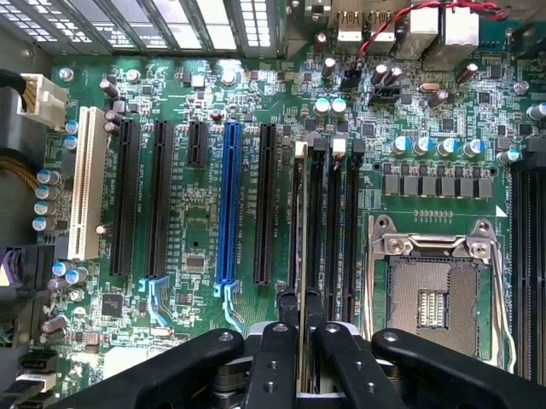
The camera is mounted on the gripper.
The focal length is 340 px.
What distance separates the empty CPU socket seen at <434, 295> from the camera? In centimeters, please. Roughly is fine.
19cm.
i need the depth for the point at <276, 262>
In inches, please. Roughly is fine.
8in.
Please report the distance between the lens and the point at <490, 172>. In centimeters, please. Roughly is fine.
19cm.
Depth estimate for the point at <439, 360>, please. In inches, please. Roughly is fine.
3in.
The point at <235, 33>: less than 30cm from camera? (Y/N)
Y.
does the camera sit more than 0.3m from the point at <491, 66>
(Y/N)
N.
